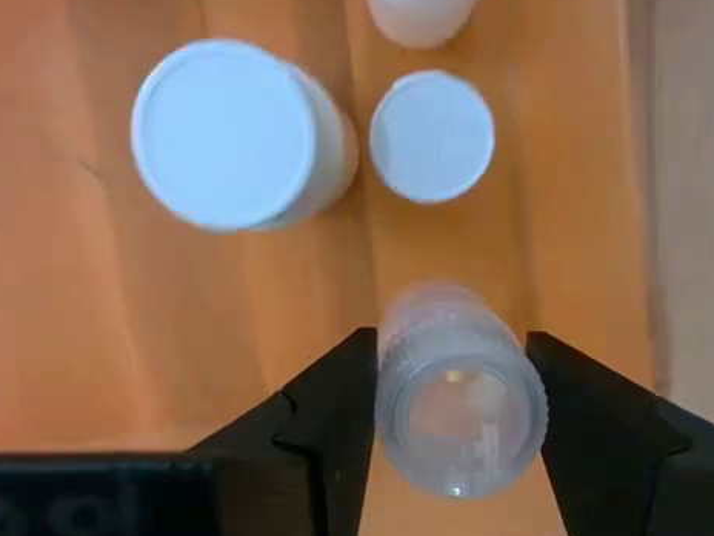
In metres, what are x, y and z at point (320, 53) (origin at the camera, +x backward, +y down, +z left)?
(-0.177, -0.075, 0.012)

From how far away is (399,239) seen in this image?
0.613 ft

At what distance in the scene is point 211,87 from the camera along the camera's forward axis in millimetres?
98

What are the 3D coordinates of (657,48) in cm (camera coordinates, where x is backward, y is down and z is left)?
(-17.2, -8.1, -11.1)

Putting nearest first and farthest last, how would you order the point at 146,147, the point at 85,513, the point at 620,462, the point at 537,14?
the point at 85,513, the point at 620,462, the point at 146,147, the point at 537,14

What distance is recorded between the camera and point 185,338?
7.77 inches

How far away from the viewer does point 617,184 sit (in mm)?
179

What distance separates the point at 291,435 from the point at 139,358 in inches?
6.07

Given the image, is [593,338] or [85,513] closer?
[85,513]

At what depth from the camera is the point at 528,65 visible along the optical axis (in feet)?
0.576

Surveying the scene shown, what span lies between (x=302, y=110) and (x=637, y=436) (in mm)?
78

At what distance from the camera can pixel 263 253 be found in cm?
19.1

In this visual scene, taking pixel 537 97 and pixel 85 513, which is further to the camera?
pixel 537 97

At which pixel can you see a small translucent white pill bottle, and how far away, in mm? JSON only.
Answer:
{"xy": [459, 393], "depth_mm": 84}

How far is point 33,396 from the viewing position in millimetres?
204

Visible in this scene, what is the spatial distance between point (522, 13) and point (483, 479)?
0.160 metres

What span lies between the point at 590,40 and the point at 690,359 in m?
0.131

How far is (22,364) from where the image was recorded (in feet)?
0.664
